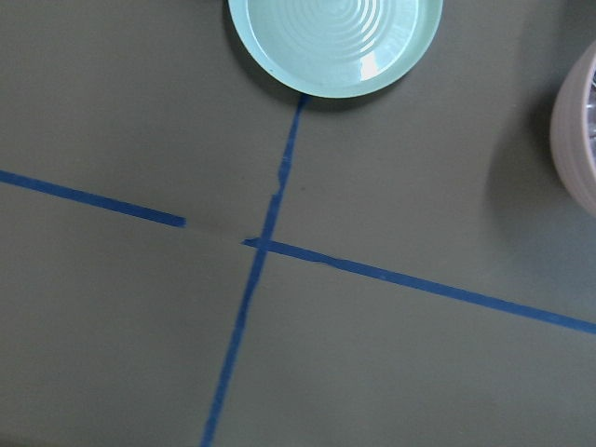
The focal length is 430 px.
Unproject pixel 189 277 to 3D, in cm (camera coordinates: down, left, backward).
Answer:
(5.0, 9.8, -38.5)

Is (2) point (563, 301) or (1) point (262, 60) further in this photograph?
(2) point (563, 301)

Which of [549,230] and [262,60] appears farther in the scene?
[549,230]

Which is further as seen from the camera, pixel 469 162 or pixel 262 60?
pixel 469 162

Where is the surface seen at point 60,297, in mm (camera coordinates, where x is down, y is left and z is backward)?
(67, 211, -380)

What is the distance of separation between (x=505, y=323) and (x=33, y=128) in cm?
46.1

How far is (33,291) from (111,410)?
0.413 feet

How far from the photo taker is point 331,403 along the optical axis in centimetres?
39.2

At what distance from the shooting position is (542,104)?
1.314 ft

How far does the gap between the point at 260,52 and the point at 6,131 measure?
0.23m

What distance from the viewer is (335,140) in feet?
1.28

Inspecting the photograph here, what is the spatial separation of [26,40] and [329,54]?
0.27m

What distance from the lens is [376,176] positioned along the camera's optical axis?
393 mm

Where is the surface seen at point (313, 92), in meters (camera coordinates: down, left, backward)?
(-0.112, -0.012, -0.374)

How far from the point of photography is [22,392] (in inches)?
14.89

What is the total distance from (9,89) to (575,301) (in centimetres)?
54.9

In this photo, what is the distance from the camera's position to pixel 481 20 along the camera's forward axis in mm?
398

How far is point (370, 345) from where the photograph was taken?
0.39m

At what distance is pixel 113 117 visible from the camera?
381 millimetres

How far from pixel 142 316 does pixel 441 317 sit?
27.1 cm

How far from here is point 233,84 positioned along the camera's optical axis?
1.266ft
